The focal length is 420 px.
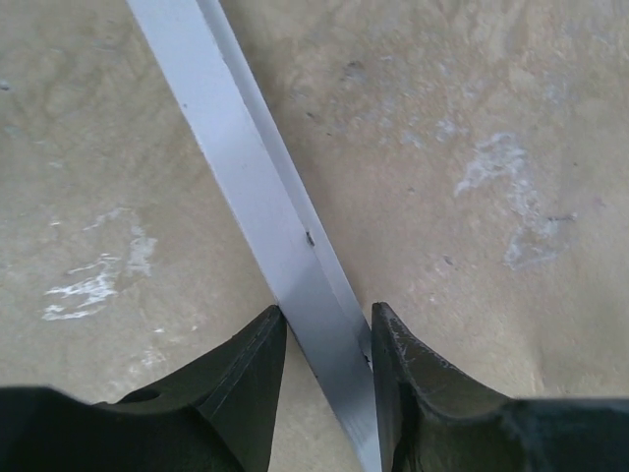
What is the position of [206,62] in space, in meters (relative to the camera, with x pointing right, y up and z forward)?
(-0.031, 0.050, 0.125)

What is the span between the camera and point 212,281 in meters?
0.157

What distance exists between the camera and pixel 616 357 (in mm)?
176

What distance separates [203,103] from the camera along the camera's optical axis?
5.06 inches

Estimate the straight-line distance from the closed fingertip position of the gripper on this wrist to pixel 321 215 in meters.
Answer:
0.035

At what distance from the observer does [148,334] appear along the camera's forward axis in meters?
0.157

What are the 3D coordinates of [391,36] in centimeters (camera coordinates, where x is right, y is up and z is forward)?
(2.8, 7.3, 15.2)

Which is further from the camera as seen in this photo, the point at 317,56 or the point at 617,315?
the point at 617,315

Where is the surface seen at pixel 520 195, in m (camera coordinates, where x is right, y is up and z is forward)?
(0.083, 0.016, 0.163)

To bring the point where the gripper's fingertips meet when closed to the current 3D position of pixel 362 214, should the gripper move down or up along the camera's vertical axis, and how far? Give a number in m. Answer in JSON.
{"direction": "up", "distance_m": 0.034}

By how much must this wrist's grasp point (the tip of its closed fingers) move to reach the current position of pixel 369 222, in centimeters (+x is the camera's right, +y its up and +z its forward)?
(1.5, 3.1, 1.1)

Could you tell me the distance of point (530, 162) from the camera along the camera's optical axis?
16.2 centimetres

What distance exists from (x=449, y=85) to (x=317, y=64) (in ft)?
0.165

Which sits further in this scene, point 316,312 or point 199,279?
point 199,279

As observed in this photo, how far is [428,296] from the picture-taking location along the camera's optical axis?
0.541 feet

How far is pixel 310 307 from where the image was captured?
5.38 inches

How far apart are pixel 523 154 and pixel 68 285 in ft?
0.576

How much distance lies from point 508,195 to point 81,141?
0.515 feet

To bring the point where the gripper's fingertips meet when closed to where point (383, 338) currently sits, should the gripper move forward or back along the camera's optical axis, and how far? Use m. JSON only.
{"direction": "back", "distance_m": 0.044}

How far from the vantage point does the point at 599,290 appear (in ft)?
0.561

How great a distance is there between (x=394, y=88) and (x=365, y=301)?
3.17 inches

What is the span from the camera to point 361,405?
14.2 cm

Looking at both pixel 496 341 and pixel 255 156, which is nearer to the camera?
pixel 255 156

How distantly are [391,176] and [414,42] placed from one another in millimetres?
50

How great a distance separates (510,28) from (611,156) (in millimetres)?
68
